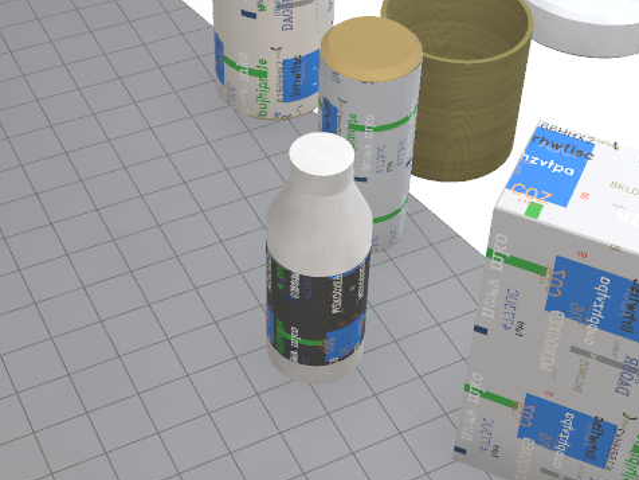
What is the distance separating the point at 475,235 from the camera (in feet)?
2.505

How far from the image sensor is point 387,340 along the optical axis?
2.324 feet

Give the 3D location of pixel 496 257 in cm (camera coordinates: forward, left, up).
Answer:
(54.7, -7.4, -0.7)

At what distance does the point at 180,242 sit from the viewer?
756 millimetres

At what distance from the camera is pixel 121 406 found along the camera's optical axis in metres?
0.675

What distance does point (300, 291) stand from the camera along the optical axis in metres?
0.637

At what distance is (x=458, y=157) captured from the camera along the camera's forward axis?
0.781 meters

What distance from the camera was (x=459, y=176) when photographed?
792mm

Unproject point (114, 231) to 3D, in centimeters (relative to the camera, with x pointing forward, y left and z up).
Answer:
(76.1, 11.6, 0.5)

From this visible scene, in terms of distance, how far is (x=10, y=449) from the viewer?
0.656 metres

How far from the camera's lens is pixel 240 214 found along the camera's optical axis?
2.536 ft
